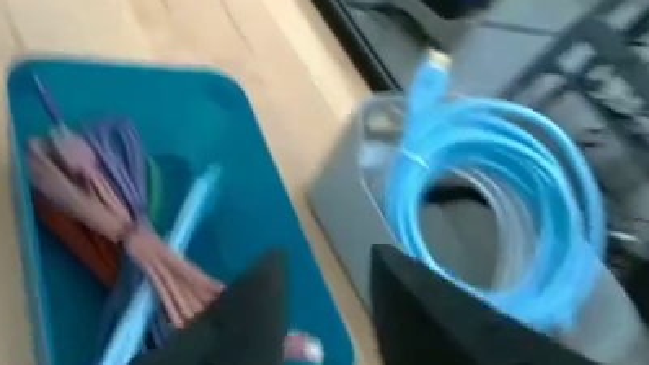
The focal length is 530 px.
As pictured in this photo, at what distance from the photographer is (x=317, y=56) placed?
490 mm

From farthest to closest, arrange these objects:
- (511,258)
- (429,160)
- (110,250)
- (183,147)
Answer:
1. (511,258)
2. (429,160)
3. (183,147)
4. (110,250)

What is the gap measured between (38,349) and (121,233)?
61 millimetres

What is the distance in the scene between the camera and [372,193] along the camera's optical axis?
0.332 metres

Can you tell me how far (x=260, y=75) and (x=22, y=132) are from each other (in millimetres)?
226

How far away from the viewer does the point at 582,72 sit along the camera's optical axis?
2.707m

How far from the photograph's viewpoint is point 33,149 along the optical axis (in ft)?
0.772

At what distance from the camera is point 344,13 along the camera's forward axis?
1.749ft

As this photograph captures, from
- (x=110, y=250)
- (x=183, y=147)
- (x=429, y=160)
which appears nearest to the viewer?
(x=110, y=250)

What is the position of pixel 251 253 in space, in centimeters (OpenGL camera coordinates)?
(-3.9, -3.8, -27.8)

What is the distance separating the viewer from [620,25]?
100.48 inches

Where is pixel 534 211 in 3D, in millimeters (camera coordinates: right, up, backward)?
(137, -19, -363)

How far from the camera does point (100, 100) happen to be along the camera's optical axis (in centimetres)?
25.7

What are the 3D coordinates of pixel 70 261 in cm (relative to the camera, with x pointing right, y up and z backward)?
(-12.8, -4.0, -25.5)

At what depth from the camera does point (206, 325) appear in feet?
0.223

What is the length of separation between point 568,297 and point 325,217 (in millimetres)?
154

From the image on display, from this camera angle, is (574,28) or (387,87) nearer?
(387,87)

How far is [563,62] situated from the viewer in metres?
2.710

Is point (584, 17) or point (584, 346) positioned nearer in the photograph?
point (584, 346)

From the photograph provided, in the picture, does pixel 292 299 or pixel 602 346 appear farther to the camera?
pixel 602 346

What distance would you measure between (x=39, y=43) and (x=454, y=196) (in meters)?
0.308

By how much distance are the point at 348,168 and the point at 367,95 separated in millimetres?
176

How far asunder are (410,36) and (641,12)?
1.066 metres
